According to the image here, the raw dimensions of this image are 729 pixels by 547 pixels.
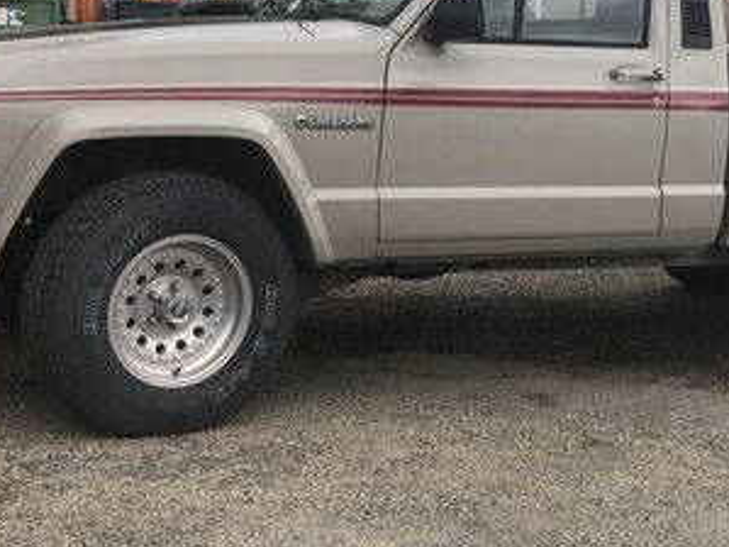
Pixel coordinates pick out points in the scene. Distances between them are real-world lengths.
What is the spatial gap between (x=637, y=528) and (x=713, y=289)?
371cm

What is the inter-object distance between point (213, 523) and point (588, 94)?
2101 mm

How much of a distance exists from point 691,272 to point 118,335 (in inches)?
144

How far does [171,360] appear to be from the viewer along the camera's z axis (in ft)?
14.7

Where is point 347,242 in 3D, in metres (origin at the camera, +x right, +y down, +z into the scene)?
(-0.06, -0.11, 4.61)

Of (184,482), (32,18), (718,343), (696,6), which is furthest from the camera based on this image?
(32,18)

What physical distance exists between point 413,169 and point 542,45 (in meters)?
0.69

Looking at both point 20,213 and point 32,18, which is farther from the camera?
point 32,18

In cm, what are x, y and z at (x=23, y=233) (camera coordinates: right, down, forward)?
(-120, -15, 476)

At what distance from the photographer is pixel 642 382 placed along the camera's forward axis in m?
5.36

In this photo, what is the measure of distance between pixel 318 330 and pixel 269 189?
1.55m

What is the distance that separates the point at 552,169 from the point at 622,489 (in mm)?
1275

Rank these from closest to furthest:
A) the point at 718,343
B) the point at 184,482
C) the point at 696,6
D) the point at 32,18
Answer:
the point at 184,482 < the point at 696,6 < the point at 718,343 < the point at 32,18

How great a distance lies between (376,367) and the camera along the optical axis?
5.47 m

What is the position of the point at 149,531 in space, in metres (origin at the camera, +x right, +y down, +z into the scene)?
(-0.59, 0.71, 3.71)

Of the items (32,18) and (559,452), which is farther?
(32,18)

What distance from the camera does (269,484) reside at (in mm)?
4083

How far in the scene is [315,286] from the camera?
4817 mm

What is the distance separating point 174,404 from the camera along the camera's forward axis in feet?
14.5

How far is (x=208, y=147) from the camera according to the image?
4.52m

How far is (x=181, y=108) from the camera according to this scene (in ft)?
14.0

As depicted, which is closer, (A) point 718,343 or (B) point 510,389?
(B) point 510,389

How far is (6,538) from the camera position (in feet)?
12.0
